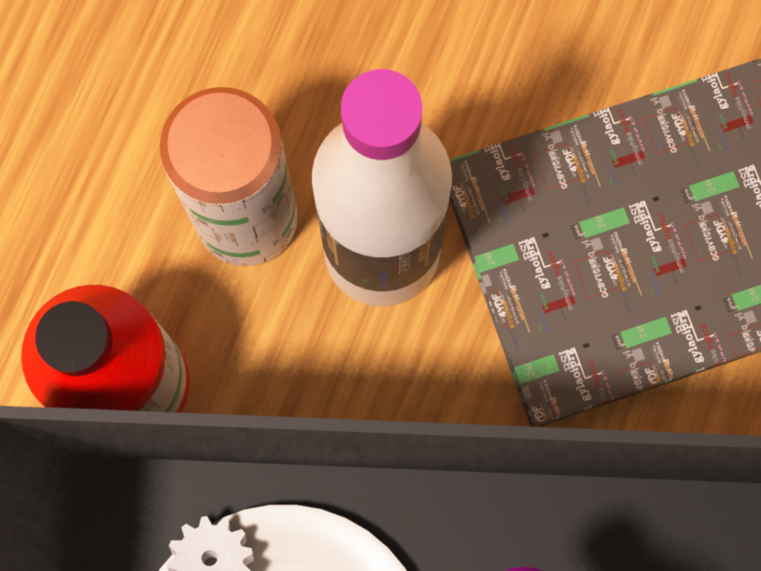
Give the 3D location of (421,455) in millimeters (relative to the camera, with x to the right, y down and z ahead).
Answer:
(18, 76, 670)

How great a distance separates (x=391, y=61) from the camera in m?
0.79

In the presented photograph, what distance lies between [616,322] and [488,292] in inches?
2.59

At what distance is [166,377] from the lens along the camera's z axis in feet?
2.24

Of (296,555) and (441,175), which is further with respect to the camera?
(296,555)

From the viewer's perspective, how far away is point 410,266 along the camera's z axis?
68.6cm

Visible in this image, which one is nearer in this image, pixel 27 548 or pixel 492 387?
pixel 27 548

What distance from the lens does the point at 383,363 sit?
76.0 centimetres

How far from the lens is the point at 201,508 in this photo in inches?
29.24

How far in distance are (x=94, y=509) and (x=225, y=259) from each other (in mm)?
141

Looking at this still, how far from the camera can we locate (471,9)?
0.80 meters

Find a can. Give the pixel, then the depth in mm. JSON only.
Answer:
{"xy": [230, 175], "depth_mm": 642}

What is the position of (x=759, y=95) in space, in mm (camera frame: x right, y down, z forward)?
(196, -98, 771)

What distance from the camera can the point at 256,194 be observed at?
0.65 m

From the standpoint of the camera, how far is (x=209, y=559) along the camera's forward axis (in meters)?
0.73

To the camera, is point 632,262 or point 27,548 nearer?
point 27,548

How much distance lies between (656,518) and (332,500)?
0.16 meters

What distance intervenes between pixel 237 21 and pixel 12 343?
20.7 cm
